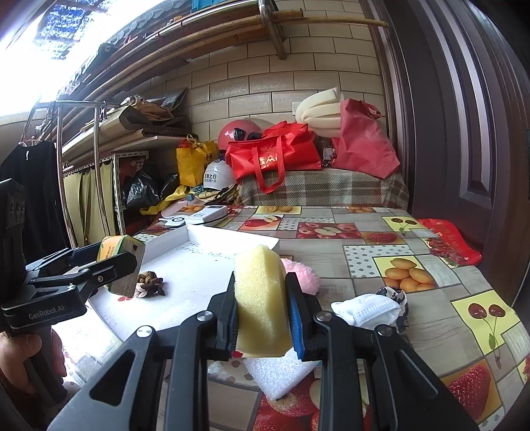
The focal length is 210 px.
> To bring the camera into contact with one of the yellow sponge at (264, 336) or the white foam block at (277, 376), which needs more travel?
the white foam block
> Suppose a cable pulls the pink pompom at (308, 278) and the yellow sponge at (264, 336) toward the lens at the same speed. Does the pink pompom at (308, 278) arrive first?
no
